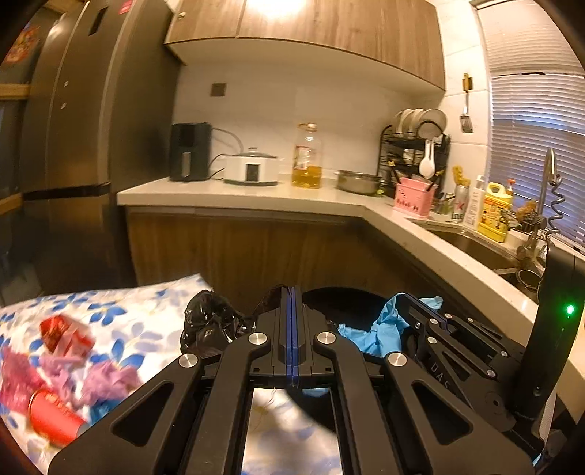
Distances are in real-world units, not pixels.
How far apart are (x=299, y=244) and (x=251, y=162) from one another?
0.43 metres

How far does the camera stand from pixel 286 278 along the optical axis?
92.7cm

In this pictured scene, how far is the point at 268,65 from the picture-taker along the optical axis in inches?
41.87

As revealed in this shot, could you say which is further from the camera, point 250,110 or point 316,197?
point 250,110

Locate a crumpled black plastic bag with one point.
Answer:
[210,329]

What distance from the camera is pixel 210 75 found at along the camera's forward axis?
1.04 m

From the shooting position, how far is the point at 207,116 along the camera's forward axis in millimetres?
1130

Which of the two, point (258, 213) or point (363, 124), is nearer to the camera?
point (258, 213)

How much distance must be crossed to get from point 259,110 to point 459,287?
1287mm

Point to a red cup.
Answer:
(53, 420)

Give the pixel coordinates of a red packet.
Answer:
(62,333)

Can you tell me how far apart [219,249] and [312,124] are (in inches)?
30.29

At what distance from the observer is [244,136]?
120.2 centimetres

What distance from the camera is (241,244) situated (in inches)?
33.44

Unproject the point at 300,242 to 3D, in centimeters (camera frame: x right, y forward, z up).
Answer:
(3.6, 87.9, -1.3)

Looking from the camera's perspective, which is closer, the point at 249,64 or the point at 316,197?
the point at 316,197

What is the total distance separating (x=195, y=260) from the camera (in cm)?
84.7

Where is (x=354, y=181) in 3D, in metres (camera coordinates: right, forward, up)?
(0.339, 1.149, 0.311)

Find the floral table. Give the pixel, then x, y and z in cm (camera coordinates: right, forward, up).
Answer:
[146,311], at (-30.1, 38.5, -15.0)

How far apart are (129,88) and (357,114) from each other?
1272 millimetres

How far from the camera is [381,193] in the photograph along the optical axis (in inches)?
51.90
